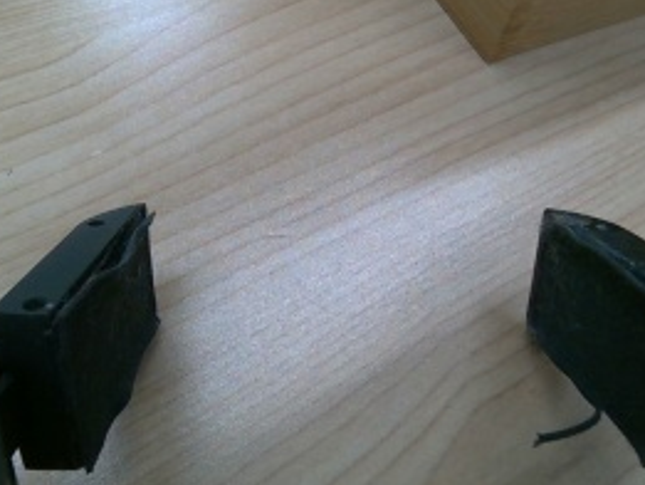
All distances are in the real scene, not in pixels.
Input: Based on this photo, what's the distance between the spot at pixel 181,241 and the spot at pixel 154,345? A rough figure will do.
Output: 2 cm.
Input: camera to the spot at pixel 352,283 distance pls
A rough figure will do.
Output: 11 cm.
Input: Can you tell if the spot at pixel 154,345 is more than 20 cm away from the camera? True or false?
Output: False.
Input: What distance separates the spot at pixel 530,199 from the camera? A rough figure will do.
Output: 12 cm.
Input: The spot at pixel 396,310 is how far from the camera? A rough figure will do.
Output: 11 cm.
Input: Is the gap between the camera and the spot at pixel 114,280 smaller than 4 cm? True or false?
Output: False.
